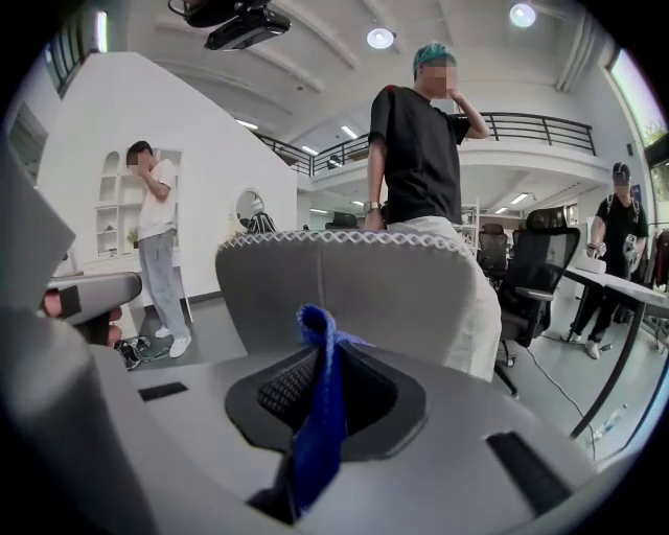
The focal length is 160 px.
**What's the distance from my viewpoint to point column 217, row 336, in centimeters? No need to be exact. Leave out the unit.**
114

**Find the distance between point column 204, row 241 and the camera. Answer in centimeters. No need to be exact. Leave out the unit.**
171

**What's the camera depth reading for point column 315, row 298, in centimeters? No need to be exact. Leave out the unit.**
16

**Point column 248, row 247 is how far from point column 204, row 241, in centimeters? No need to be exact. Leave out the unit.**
226

